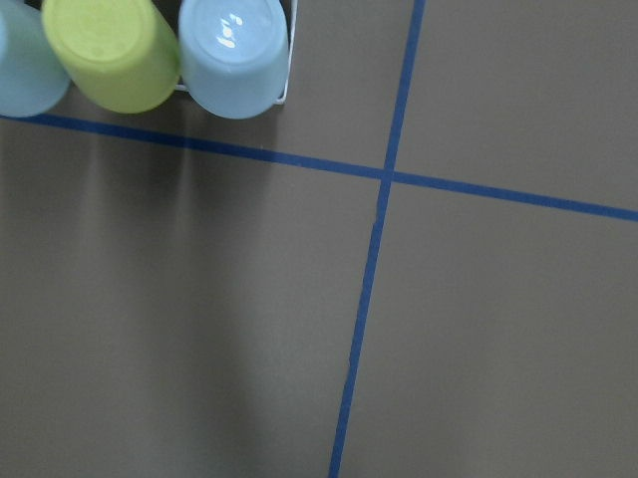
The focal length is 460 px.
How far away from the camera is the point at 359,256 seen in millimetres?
429

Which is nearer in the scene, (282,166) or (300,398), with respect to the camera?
(282,166)

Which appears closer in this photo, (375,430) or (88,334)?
(88,334)

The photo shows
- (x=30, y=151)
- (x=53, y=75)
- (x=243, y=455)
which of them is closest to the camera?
(x=53, y=75)

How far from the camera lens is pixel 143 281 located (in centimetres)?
41.6

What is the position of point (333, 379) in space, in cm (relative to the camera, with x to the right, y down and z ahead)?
(1.3, 13.7, 44.2)

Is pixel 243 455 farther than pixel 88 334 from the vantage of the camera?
Yes

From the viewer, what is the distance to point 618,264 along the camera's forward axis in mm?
451

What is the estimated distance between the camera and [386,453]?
0.456 meters

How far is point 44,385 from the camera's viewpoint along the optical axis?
420 mm

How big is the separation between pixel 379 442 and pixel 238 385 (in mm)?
150

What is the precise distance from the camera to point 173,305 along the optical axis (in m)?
0.421

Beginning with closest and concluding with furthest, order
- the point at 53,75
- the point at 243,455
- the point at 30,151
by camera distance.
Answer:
the point at 53,75
the point at 30,151
the point at 243,455

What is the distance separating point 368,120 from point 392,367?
0.235 metres

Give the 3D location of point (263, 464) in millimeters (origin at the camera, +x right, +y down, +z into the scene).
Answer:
(-55, 221, 447)

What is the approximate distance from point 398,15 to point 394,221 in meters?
0.182

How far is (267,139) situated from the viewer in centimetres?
40.9

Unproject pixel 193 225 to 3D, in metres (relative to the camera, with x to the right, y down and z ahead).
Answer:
(-0.113, -0.011, 0.414)

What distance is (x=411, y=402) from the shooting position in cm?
45.2

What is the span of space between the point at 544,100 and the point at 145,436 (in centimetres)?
48.8

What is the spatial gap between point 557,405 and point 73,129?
528 millimetres

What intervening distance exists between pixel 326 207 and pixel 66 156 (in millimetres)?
230

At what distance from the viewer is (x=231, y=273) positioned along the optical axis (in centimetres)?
42.2
